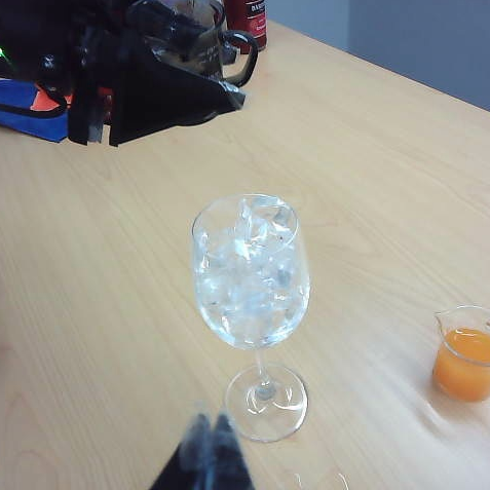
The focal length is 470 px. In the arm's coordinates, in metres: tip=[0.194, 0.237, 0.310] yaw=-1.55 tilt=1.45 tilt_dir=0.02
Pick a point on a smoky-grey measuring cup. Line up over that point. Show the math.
Smoky-grey measuring cup: at (192, 32)
Spot straight below the gripper: below the picture
Offset right in the picture ≈ -0.036 m
Offset up in the picture ≈ 0.254 m
Picture right, in the arm's axes = (cos(yaw), sin(yaw)) = (cos(-1.55), sin(-1.55)) = (0.021, -1.000)
Picture up, in the arm's axes = (-sin(yaw), cos(yaw)) = (1.000, 0.021)
Move = offset right · picture right + offset up · picture up = -0.036 · (0.021, -1.000) + 0.254 · (1.000, 0.021) = (0.253, 0.041) m
Target = tip + move = (0.194, 0.237) + (0.253, 0.041) = (0.447, 0.278) m
Distance to move = √(0.253² + 0.041²) = 0.256 m
Lined up before moving (within 0.02 m)? 0.256 ≥ 0.02, so no
